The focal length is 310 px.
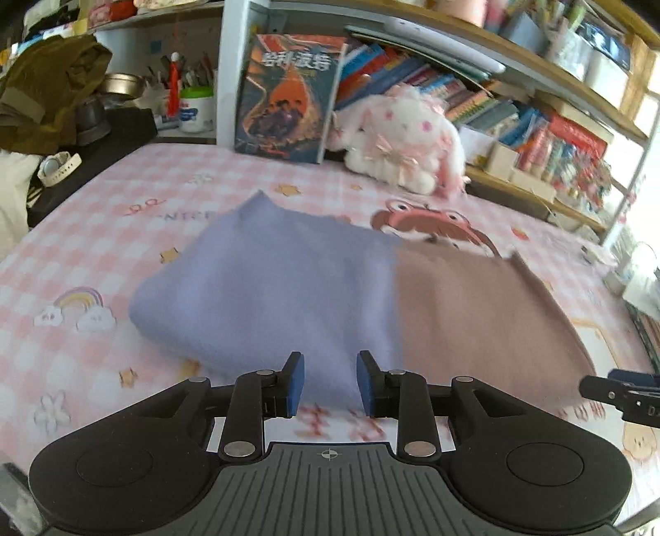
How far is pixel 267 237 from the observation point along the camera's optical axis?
0.28 meters

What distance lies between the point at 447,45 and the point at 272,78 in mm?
300

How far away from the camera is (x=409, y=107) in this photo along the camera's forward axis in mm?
409

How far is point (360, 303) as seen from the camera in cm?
23.7

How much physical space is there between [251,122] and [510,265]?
467 mm

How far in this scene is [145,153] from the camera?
477 mm

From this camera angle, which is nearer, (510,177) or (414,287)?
(414,287)

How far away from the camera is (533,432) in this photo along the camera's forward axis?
0.06 meters

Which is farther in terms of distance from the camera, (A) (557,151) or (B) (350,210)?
(A) (557,151)

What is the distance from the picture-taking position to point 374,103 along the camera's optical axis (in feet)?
1.42

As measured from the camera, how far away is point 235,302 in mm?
210

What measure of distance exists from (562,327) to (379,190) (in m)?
0.34

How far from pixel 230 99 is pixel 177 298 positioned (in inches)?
17.65

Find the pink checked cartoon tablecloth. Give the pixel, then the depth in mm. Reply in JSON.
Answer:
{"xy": [103, 231], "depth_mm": 298}

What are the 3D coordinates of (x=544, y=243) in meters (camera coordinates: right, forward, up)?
(0.396, 0.468, 0.077)

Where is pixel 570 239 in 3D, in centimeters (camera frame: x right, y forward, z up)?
(51.9, 51.6, 9.8)

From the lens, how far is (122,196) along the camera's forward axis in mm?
357
